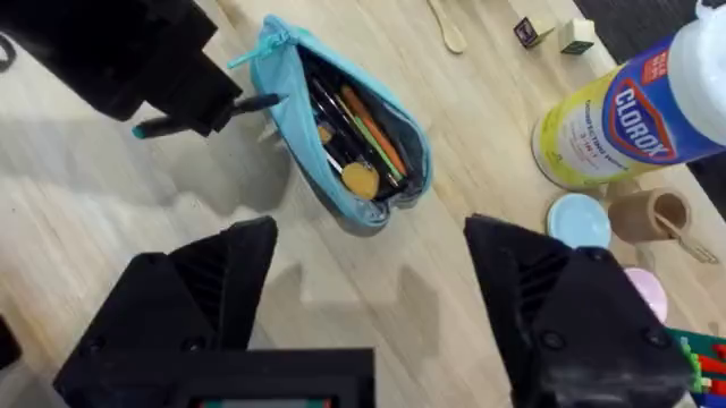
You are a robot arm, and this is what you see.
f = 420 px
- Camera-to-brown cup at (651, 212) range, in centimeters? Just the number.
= 45.2
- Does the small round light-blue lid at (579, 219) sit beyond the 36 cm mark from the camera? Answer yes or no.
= Yes
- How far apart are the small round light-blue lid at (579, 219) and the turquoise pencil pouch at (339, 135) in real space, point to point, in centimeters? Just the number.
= 29.5
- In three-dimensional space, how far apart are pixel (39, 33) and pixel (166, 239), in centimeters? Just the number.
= 26.6
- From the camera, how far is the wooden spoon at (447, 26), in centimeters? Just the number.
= 50.4
